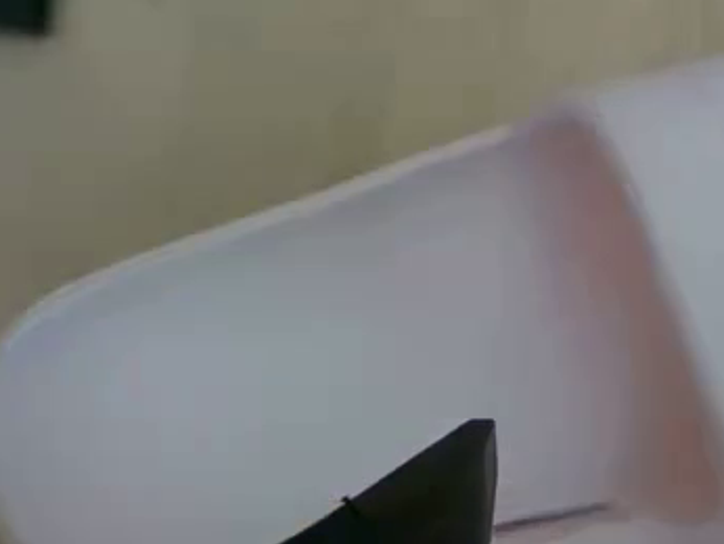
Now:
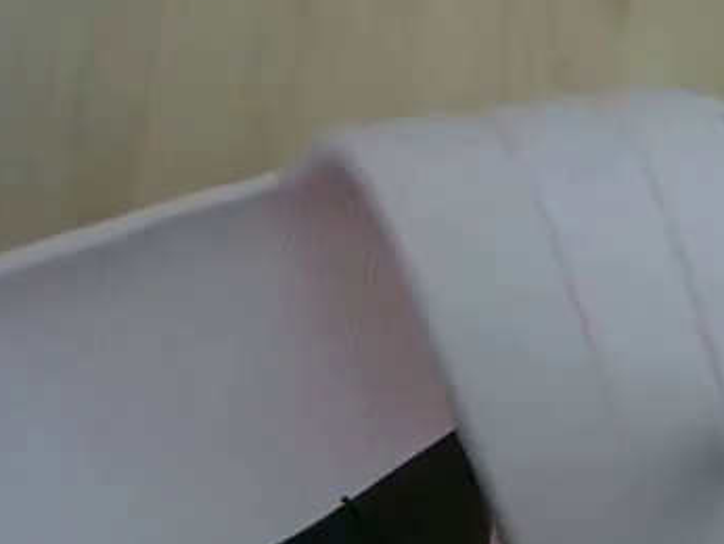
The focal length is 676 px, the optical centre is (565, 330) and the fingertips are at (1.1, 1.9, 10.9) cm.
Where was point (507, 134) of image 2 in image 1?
[714, 93]
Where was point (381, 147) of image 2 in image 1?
[620, 104]
